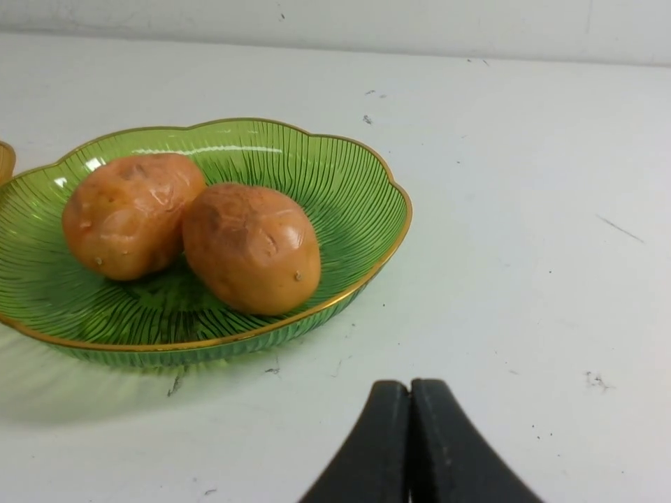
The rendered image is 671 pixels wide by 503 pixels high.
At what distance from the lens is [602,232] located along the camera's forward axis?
0.418m

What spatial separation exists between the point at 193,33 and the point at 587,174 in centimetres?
50.8

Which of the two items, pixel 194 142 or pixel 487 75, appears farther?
pixel 487 75

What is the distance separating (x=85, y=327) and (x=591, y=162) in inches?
15.40

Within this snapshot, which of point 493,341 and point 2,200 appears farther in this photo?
point 2,200

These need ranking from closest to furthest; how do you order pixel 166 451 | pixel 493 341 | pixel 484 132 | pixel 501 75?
pixel 166 451, pixel 493 341, pixel 484 132, pixel 501 75

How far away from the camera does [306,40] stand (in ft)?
2.493

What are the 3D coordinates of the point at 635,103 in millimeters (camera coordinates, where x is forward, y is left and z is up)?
(604, -293, 145)

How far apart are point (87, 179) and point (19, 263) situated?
68mm

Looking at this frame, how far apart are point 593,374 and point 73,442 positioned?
0.812 feet

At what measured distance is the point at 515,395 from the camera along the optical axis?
0.302 m

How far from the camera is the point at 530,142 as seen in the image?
536mm

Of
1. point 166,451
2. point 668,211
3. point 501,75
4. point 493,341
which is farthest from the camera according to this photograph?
point 501,75

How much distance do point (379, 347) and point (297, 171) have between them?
6.83 inches

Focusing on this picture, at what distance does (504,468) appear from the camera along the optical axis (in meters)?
0.083

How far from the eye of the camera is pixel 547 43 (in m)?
0.709

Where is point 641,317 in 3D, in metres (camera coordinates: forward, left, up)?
(0.345, -0.172, -0.037)

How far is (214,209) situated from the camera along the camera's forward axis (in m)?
0.327

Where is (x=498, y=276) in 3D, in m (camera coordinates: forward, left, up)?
(0.380, -0.100, -0.015)

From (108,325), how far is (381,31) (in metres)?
0.516

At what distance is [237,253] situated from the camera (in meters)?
0.313

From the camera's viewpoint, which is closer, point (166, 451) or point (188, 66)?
point (166, 451)

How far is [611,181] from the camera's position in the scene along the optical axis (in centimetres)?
47.7
